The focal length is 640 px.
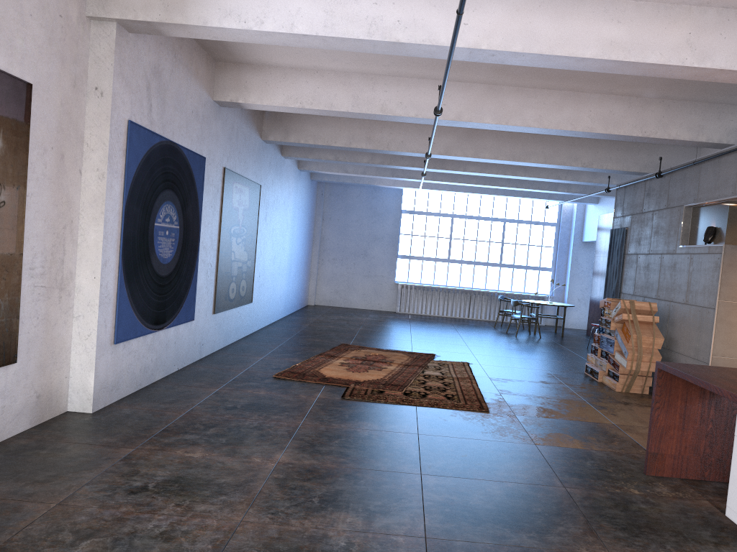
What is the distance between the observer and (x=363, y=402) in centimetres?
707

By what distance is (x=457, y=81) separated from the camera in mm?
8266

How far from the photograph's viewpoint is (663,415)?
209 inches

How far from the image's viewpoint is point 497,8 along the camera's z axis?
5401 millimetres

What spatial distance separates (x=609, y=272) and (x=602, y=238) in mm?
4301

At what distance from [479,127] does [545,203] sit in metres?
10.5

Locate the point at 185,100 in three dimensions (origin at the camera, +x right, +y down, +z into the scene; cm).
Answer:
(-243, -219, 735)

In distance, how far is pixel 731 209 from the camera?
8057 mm

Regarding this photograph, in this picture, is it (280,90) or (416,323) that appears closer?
(280,90)

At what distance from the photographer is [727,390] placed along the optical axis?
4.17 metres

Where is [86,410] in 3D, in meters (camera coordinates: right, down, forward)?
(-2.78, 1.08, 5.74)

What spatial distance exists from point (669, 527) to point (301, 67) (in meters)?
6.73

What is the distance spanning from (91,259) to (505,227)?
565 inches

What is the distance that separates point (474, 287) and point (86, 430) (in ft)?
47.3

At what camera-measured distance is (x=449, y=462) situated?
5227 mm

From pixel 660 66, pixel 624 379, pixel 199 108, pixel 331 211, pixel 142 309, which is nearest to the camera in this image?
pixel 660 66

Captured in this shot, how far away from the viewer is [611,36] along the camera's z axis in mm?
5401

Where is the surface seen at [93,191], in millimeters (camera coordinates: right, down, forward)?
(-2674, -871, 5634)

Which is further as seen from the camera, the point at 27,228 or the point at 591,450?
the point at 591,450

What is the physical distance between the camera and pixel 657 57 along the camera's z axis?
5.40 metres

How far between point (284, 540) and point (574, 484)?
2447 mm

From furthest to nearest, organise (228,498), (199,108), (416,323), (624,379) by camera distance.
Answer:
(416,323) → (624,379) → (199,108) → (228,498)

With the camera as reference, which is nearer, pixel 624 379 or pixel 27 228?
pixel 27 228
